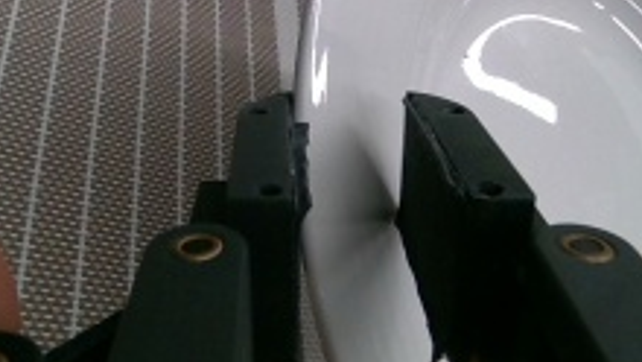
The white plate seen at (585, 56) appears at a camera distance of 19.4 cm.
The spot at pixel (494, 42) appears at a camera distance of 17.4 cm.
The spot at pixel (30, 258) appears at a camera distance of 14.4 cm.
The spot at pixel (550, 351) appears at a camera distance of 7.1 cm.
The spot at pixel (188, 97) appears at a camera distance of 19.1 cm.
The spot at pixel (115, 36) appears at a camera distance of 18.4 cm.
